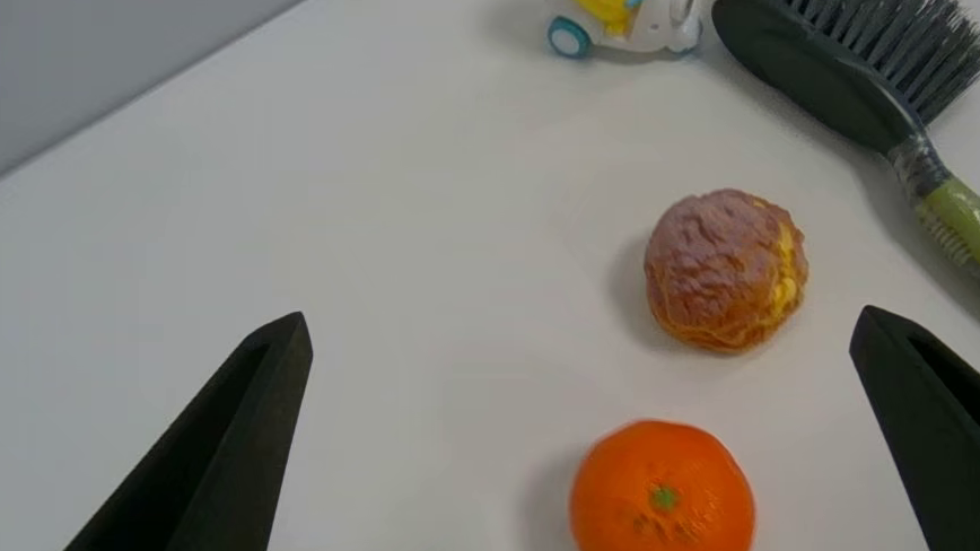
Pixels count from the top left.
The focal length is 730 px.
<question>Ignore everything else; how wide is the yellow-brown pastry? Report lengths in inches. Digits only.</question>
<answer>2.9</answer>
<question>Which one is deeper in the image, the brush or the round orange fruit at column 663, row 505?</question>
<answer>brush</answer>
